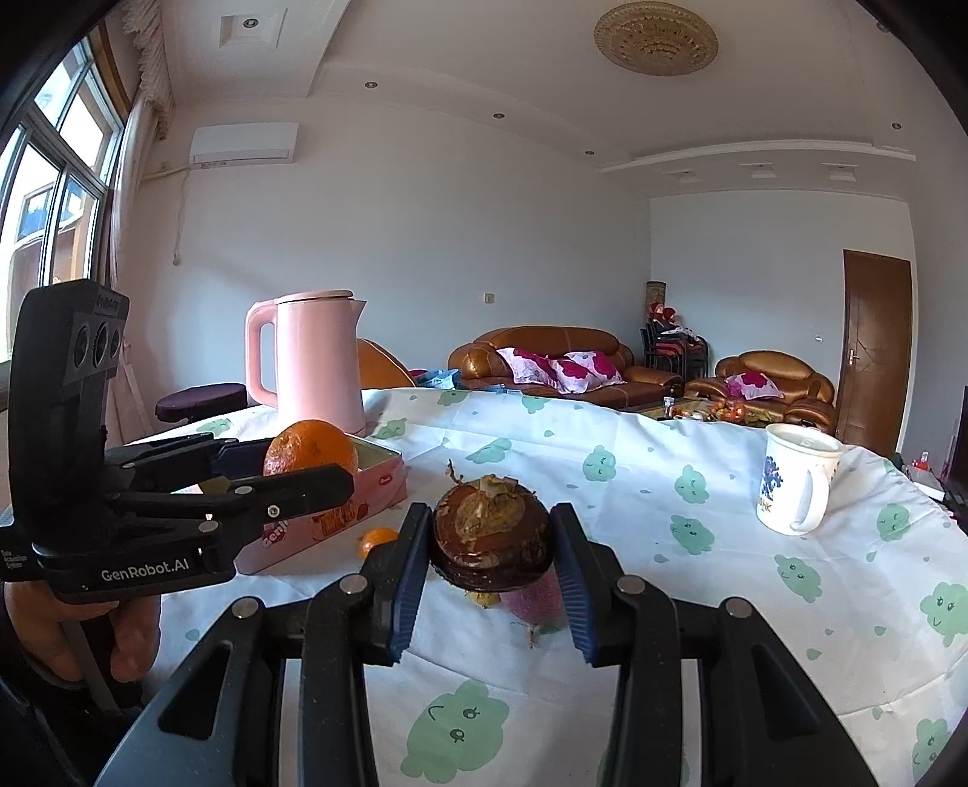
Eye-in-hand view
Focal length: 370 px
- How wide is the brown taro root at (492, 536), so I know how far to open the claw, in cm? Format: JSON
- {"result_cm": 3.4}
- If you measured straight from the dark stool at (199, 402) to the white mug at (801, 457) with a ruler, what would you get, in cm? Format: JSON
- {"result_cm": 227.5}
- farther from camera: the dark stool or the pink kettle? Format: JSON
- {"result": "dark stool"}
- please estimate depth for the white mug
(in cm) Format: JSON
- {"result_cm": 25.6}
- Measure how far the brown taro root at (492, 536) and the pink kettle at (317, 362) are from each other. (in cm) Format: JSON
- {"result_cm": 46.2}
